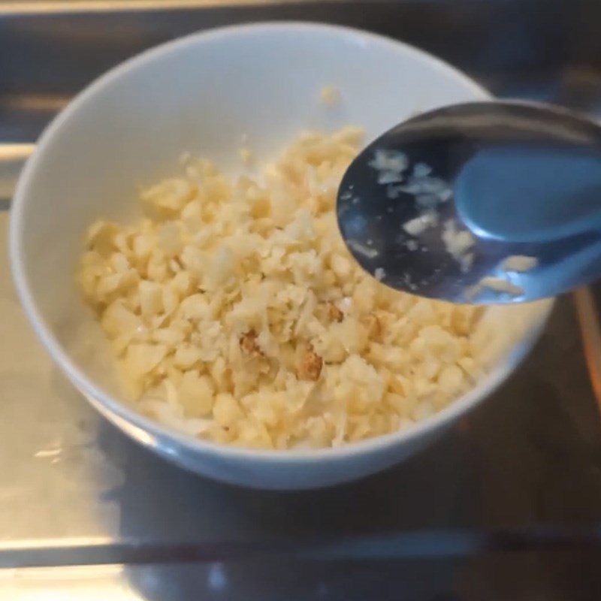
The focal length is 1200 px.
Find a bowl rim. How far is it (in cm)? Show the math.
Pixel: (159, 427)
Edge pixels: (69, 104), (418, 438)
Span in pixels = sqrt((418 - 69)^2 + (438 - 104)^2) = 483 px
True span ≈ 9.8 cm
Distance from the camera = focal length * true span / span in pixels = 1200 * 9.8 / 483 = 24.3 cm
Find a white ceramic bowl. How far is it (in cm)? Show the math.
Pixel: (213, 128)
Edge pixels: (138, 440), (277, 23)
Span in pixels = sqrt((277 - 138)^2 + (440 - 23)^2) = 440 px
True span ≈ 10.6 cm
Distance from the camera = focal length * true span / span in pixels = 1200 * 10.6 / 440 = 28.9 cm
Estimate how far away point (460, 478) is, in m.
0.282
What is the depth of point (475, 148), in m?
0.258
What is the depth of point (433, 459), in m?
0.285
